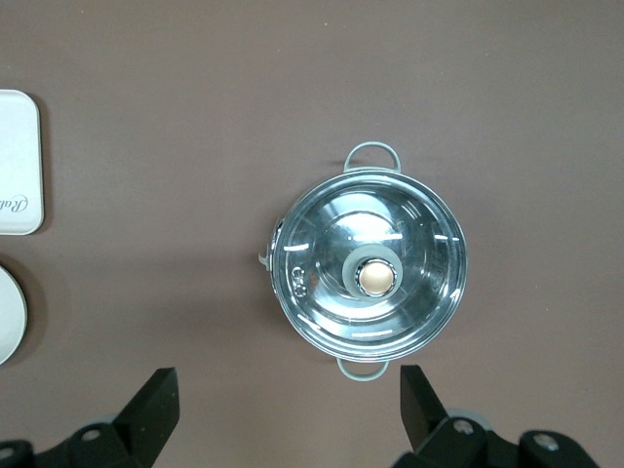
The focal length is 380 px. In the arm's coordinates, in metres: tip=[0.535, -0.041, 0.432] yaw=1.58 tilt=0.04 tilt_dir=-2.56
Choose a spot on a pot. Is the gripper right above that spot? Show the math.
Pot: at (365, 260)
Going straight down, the gripper lands at: (310, 254)
Offset right in the image ≈ 0.064 m
Offset up in the image ≈ 0.010 m
Image right, in the arm's axes = (cos(yaw), sin(yaw)) = (cos(1.58), sin(1.58)) = (-0.009, 1.000)
Image up, in the arm's axes = (-sin(yaw), cos(yaw)) = (-1.000, -0.009)
Move = offset right × image right + offset up × image up = 0.064 × (-0.009, 1.000) + 0.010 × (-1.000, -0.009) = (-0.011, 0.064) m
Target = tip + move = (0.535, -0.041) + (-0.011, 0.064) = (0.524, 0.023) m
Distance to move = √((-0.011)² + 0.064²) = 0.065 m
Lined up (within 0.02 m)? 0.065 ≥ 0.02, so no
